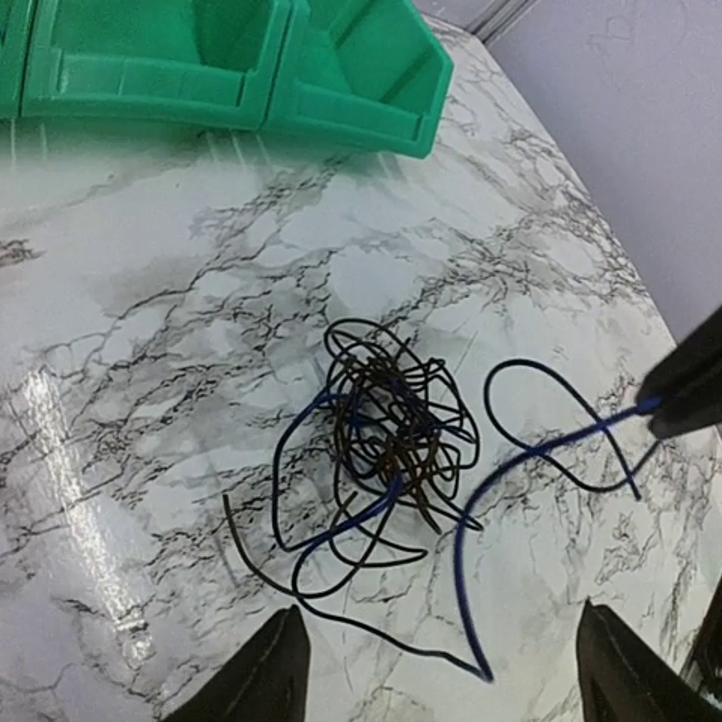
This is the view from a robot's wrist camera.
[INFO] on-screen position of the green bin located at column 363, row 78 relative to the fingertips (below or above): above
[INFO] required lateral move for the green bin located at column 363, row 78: left
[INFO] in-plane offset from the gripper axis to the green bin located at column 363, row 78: left: 5.7 cm / up: 14.5 cm
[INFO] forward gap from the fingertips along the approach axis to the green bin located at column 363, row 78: 32.7 cm
